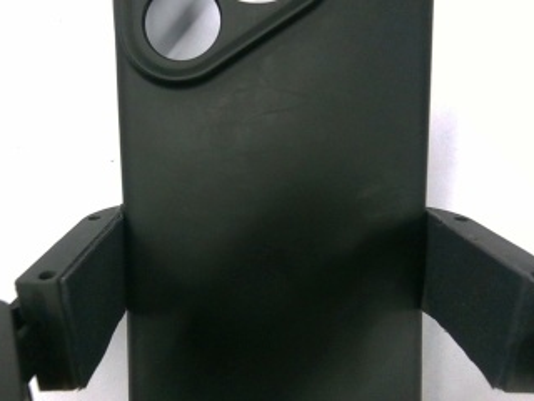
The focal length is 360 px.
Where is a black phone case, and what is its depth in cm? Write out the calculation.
Location: (274, 129)
Opposite edges: (125, 200), (424, 200)
Size in the image = 424 − 125 = 299 px
Physical size ≈ 6.7 cm
Distance from the camera = focal length × physical size / size in the image = 360 × 6.7 / 299 = 8.1 cm
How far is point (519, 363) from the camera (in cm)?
6.2
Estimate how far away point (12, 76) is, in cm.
10.3
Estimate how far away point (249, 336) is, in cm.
8.4
